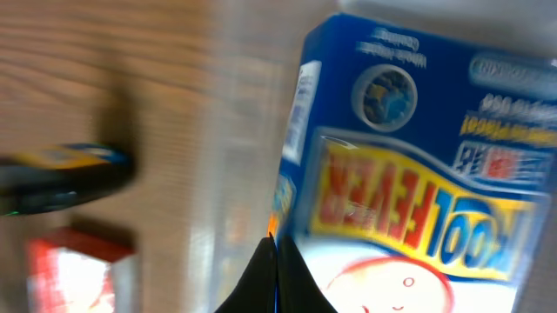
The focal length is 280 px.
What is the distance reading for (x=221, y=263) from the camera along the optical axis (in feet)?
0.668

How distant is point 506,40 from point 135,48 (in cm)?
22.4

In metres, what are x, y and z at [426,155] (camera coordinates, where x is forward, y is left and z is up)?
(0.114, -0.061, 0.000)

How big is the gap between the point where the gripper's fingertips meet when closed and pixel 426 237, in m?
0.067

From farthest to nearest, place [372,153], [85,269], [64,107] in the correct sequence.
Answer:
[64,107] → [85,269] → [372,153]

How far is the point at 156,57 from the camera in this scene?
0.653 feet

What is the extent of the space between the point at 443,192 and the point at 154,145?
0.613 feet

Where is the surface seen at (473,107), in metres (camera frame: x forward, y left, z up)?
(0.114, -0.081, 0.020)

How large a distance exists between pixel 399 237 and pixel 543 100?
0.083 meters

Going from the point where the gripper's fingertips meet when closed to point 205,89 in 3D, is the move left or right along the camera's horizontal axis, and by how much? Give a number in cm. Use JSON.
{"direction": "left", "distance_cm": 4.7}

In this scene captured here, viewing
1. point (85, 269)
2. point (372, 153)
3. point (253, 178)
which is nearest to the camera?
point (372, 153)

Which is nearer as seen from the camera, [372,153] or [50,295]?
[372,153]

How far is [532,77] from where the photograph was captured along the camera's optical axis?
11.5 centimetres

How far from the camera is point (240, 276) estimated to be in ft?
0.654

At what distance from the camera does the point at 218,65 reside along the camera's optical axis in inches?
7.21

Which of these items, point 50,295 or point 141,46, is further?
point 50,295

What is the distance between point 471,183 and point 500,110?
32 millimetres

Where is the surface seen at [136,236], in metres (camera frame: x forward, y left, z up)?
(0.229, 0.114, -0.067)

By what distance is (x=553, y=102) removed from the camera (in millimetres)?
116

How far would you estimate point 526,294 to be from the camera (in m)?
0.141

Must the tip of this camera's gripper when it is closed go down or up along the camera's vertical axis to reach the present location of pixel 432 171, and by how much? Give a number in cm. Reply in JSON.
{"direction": "up", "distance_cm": 2.8}

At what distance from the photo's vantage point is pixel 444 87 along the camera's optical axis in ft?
0.371

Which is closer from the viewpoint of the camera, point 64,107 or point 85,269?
point 85,269

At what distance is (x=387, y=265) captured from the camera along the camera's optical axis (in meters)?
0.117

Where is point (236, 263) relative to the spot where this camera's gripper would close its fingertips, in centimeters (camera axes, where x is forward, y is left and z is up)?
(10.4, 2.8, -4.2)

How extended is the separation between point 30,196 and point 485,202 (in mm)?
228

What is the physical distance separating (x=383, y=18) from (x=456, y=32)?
0.117 feet
